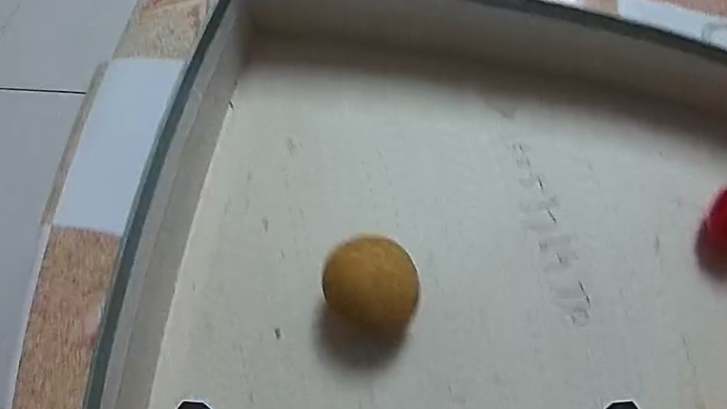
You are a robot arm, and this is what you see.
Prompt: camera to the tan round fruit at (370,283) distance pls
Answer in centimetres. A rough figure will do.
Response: Approximately 15 cm.

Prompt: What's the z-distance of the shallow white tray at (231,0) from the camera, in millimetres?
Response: Around 167 mm.

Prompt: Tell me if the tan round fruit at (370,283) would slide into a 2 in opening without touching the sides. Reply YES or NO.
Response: YES.

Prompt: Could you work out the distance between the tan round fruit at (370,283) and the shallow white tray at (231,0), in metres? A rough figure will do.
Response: I get 0.10 m.

